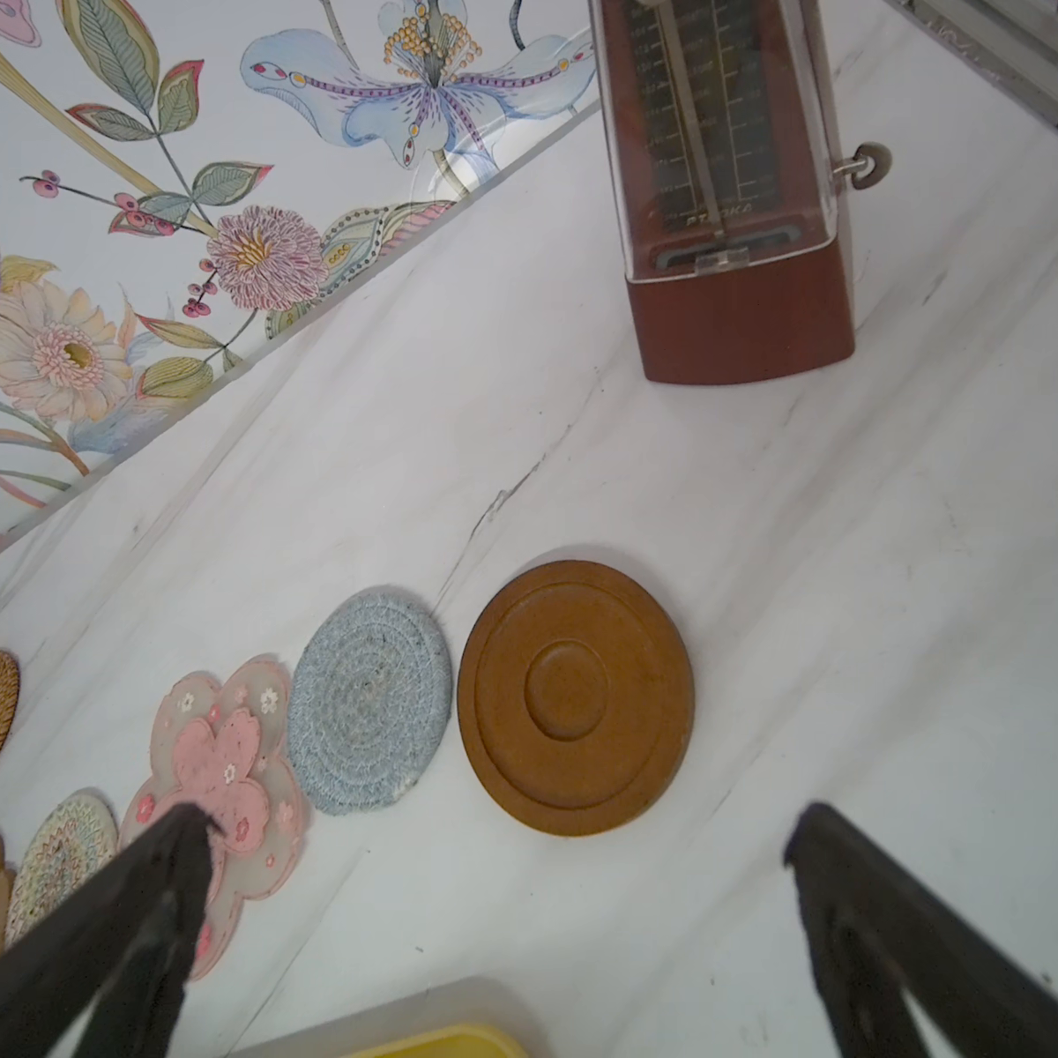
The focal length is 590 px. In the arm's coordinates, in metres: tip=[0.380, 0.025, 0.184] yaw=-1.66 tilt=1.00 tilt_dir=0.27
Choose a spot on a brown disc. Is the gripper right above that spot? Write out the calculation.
Brown disc: pixel (577, 670)
Going straight down, the gripper lands at: (691, 814)
Offset right in the picture ≈ -0.040 m
Offset up in the picture ≈ 0.054 m
Picture right, in the arm's axes = (cos(yaw), sin(yaw)) = (cos(-1.66), sin(-1.66)) = (-0.089, -0.996)
Picture up, in the arm's axes = (-sin(yaw), cos(yaw)) = (0.996, -0.089)
Move = offset right * picture right + offset up * picture up = -0.040 * (-0.089, -0.996) + 0.054 * (0.996, -0.089) = (0.057, 0.035) m
Goal = tip + move = (0.380, 0.025) + (0.057, 0.035) = (0.437, 0.060) m
Distance to move = sqrt(0.057^2 + 0.035^2) = 0.067 m
Lined up (within 0.02 m)? 0.067 >= 0.02, so no
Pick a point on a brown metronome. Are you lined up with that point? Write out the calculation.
Brown metronome: pixel (718, 100)
Going straight down, the gripper lands at: (691, 814)
Offset right in the picture ≈ 0.060 m
Offset up in the picture ≈ 0.197 m
Picture right, in the arm's axes = (cos(yaw), sin(yaw)) = (cos(-1.66), sin(-1.66)) = (-0.089, -0.996)
Picture up, in the arm's axes = (-sin(yaw), cos(yaw)) = (0.996, -0.089)
Move = offset right * picture right + offset up * picture up = 0.060 * (-0.089, -0.996) + 0.197 * (0.996, -0.089) = (0.191, -0.077) m
Goal = tip + move = (0.380, 0.025) + (0.191, -0.077) = (0.571, -0.052) m
Distance to move = sqrt(0.191^2 + (-0.077)^2) = 0.206 m
Lined up (within 0.02 m)? 0.206 >= 0.02, so no
